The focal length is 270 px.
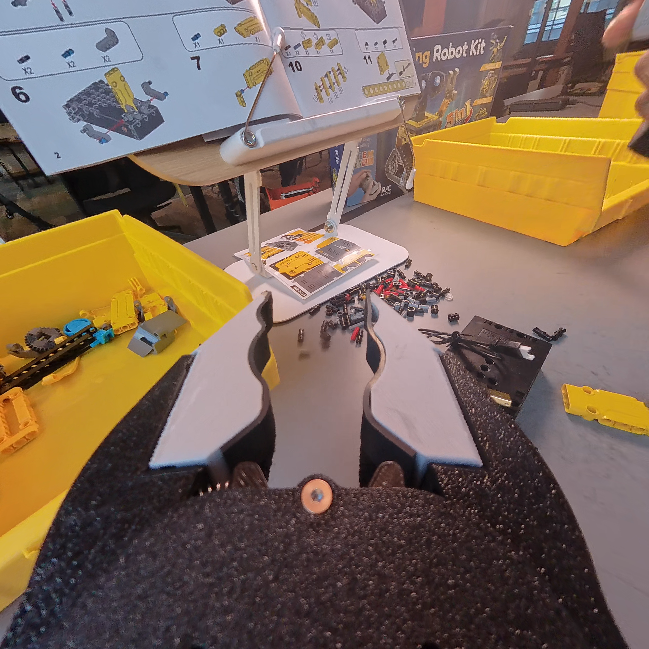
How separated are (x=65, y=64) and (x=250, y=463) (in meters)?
0.230

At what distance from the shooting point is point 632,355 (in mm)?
217

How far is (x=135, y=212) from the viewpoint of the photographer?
1811mm

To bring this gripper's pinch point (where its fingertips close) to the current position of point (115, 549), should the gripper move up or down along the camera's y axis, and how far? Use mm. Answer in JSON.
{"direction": "down", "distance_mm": 54}

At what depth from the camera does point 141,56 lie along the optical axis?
0.162 m

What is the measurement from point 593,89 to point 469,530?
4.594 feet

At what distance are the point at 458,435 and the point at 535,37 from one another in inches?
223.00

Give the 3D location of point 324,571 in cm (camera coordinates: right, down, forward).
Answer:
(0.0, 3.9, 4.3)

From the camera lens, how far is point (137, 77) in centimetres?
16.2

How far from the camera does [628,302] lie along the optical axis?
10.23 inches

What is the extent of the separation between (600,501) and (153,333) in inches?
13.66

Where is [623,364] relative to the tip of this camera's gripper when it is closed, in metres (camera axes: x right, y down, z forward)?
(0.233, 0.046, 0.059)

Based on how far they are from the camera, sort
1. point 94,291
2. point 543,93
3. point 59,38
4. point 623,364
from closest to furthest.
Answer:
point 59,38 < point 623,364 < point 94,291 < point 543,93

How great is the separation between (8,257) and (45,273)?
2.9cm

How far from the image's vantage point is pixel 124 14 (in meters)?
0.155

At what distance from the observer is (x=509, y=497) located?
0.184 ft

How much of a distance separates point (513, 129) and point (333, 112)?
1.470ft

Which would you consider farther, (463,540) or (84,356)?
(84,356)

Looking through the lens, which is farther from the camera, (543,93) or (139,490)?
(543,93)

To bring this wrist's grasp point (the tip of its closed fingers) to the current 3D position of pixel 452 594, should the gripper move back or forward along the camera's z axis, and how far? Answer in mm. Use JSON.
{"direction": "back", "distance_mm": 112}

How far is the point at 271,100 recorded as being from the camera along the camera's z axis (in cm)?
19.9

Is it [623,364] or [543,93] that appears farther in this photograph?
[543,93]

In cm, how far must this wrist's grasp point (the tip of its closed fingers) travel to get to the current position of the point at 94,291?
33.1

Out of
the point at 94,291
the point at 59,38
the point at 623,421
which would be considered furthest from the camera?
the point at 94,291

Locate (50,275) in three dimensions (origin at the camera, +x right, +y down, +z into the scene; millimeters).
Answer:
(-299, -53, 298)

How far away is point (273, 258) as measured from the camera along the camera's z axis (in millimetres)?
384

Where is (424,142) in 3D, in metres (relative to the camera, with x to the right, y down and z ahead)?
(0.160, -0.290, 0.435)
